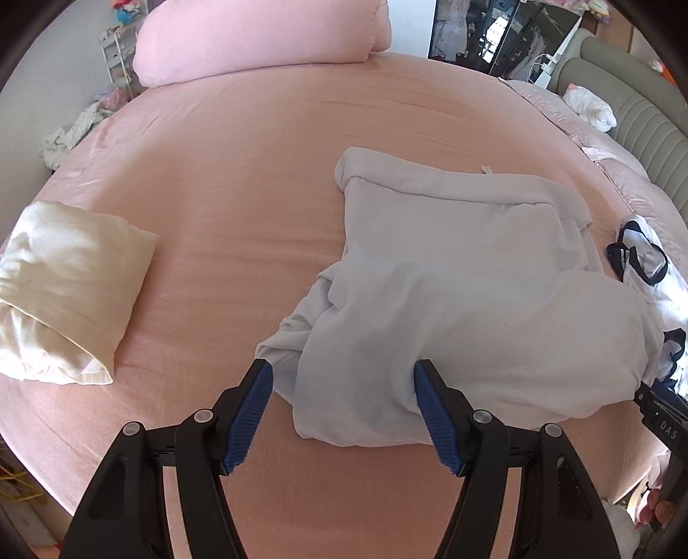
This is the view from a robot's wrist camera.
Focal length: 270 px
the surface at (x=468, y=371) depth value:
11.4 cm
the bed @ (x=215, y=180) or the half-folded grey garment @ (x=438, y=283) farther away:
the bed
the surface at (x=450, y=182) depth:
20.5 cm
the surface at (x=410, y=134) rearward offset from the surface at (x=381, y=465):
18.1 cm
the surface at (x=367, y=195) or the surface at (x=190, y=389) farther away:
the surface at (x=367, y=195)
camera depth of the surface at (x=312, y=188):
22.7 cm
